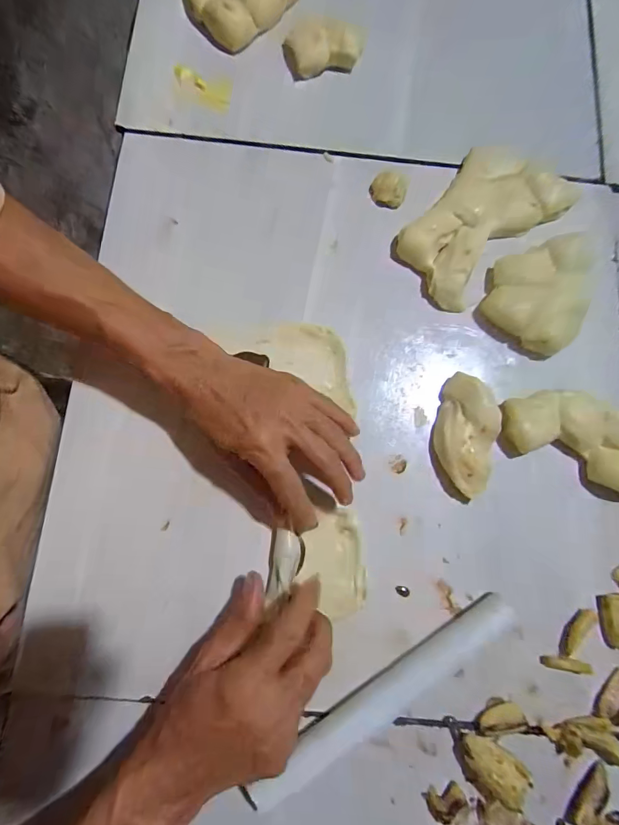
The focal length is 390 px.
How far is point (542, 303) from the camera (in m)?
0.347
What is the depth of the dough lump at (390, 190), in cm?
37.7
